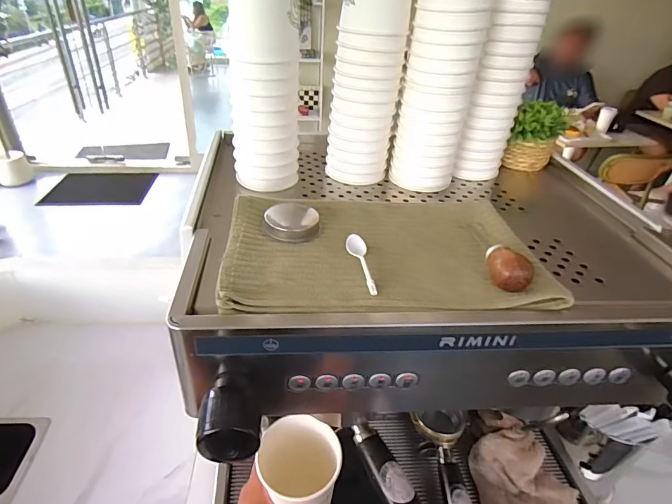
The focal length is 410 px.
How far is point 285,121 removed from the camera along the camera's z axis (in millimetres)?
502

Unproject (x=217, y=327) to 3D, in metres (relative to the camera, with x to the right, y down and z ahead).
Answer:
(-0.095, 0.060, 0.315)

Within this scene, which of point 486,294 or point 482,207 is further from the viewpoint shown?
point 482,207

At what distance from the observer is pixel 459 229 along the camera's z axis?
463 millimetres

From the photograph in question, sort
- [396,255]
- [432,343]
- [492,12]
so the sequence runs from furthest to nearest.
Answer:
[492,12], [396,255], [432,343]

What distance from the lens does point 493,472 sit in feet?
1.879

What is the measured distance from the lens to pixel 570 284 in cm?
41.6

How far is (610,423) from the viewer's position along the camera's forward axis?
580 mm

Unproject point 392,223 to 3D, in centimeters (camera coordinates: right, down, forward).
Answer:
(6.2, -3.2, 46.7)

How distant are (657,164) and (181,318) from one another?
2717 mm

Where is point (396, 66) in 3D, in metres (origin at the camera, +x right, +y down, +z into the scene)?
(0.073, -0.229, 0.507)

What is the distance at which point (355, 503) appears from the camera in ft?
1.884

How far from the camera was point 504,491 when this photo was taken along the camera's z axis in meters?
0.567

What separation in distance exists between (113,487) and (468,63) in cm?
80.0

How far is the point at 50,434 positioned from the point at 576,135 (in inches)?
111.15

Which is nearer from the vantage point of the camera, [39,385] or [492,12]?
[492,12]

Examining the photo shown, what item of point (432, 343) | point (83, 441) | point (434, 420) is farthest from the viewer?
point (83, 441)

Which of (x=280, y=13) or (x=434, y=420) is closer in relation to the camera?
(x=280, y=13)

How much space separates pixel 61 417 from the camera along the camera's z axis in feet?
2.300

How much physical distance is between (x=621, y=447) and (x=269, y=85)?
0.677m

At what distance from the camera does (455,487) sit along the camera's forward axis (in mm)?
527

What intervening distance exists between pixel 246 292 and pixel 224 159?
1.059 ft
